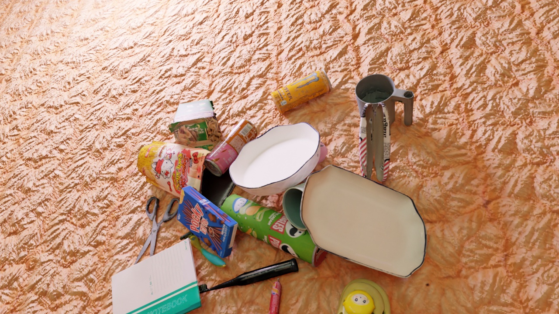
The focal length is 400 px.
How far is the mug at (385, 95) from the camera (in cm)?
88.0
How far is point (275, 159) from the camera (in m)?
0.81
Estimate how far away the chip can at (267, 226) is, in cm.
81.7
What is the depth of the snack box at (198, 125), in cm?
100.5
